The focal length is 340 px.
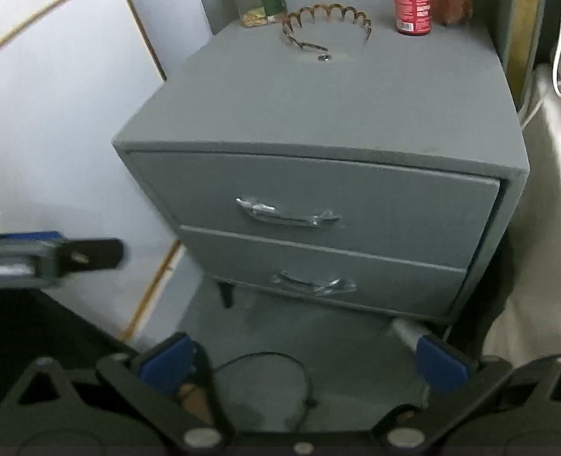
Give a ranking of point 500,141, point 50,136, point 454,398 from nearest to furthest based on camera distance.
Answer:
point 454,398 → point 500,141 → point 50,136

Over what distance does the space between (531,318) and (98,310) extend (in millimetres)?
690

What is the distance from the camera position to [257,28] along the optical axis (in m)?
0.597

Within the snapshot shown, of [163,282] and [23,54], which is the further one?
[163,282]

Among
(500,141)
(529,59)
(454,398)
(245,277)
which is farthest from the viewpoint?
(245,277)

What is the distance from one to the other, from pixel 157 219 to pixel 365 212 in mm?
487

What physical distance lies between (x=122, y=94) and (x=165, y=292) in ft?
1.351

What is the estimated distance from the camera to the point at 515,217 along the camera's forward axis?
0.441 m

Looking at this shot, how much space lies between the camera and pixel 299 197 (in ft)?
1.361

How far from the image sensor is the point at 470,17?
0.450 metres

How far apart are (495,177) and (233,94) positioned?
0.326 metres

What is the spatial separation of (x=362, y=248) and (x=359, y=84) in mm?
207

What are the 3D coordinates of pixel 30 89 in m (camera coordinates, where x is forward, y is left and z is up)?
(0.436, 0.390, 0.223)

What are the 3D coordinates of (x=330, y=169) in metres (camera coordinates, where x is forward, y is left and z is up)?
(0.362, -0.050, 0.060)

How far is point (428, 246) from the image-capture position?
41.3 cm

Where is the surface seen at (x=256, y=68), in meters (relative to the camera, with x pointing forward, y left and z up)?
(0.485, 0.036, 0.229)

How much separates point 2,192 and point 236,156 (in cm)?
37.4

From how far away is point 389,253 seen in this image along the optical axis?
45.2cm

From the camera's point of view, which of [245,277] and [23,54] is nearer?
[23,54]

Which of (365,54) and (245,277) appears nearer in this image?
(365,54)

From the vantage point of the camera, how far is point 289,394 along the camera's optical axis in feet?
2.180

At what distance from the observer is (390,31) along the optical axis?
0.489 m

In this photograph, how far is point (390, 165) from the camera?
33.5 centimetres
